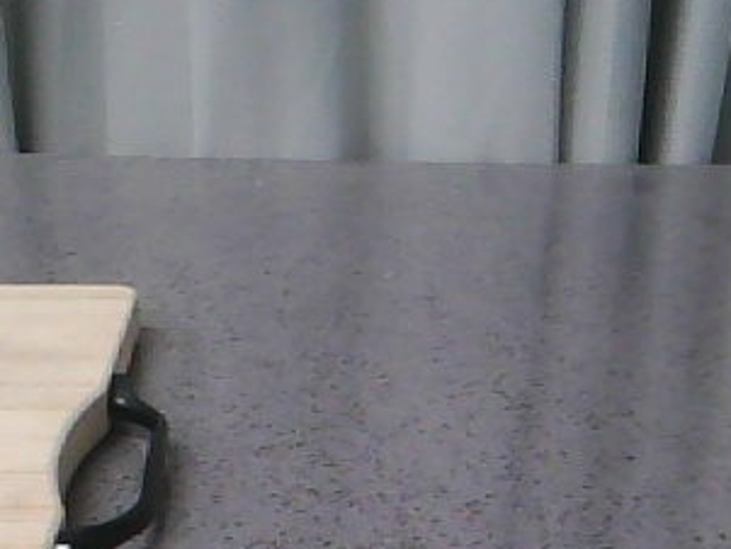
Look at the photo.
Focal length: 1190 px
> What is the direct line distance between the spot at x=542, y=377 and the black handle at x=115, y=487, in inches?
approx. 6.6 inches
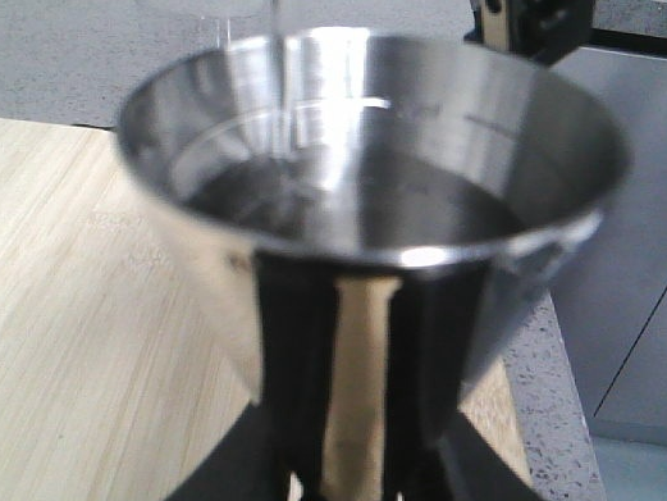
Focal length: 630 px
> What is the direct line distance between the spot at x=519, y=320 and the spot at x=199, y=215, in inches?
approx. 1.7 inches
